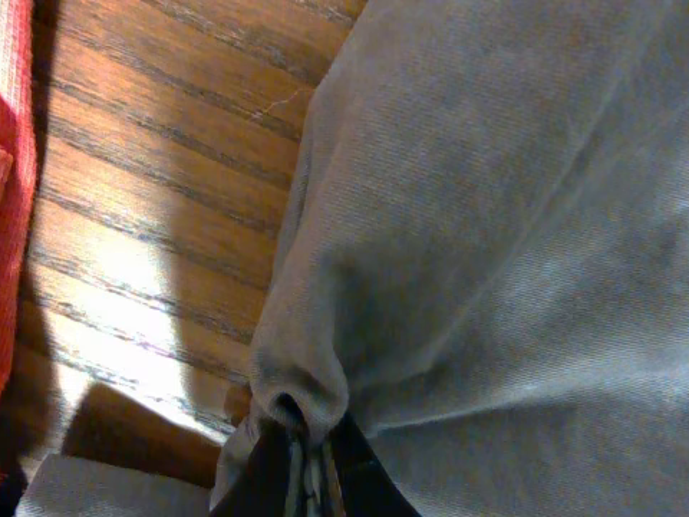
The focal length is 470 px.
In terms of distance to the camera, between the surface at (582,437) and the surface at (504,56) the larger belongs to the surface at (582,437).
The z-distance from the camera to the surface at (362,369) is 9.5 centimeters.
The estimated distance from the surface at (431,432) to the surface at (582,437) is 3.4 centimeters.
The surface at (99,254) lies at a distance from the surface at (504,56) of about 8.1 centimeters.
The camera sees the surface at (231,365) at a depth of 9.6 centimeters.
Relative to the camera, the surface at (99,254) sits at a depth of 8.6 centimeters.
